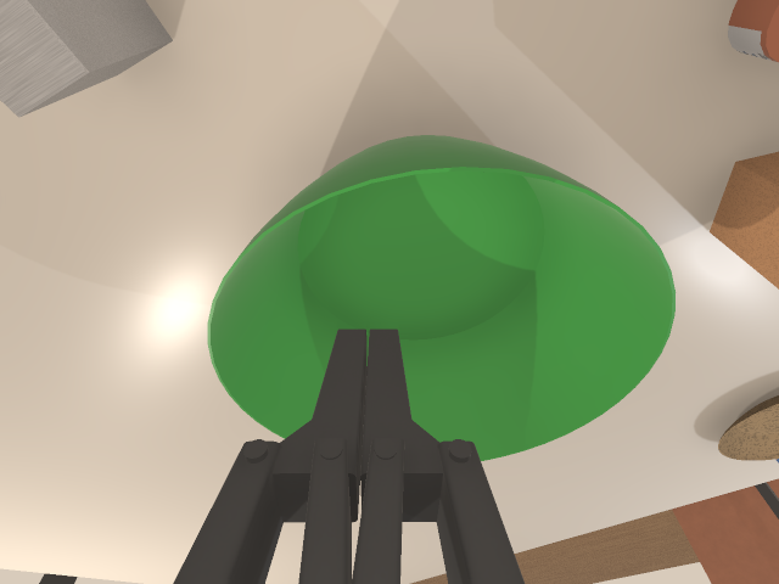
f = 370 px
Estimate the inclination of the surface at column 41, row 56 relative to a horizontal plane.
0 degrees
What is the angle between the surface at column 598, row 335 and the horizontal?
77 degrees
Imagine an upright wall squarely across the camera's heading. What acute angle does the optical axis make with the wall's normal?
48 degrees
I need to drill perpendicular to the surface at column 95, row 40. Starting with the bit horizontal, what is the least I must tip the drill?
0 degrees
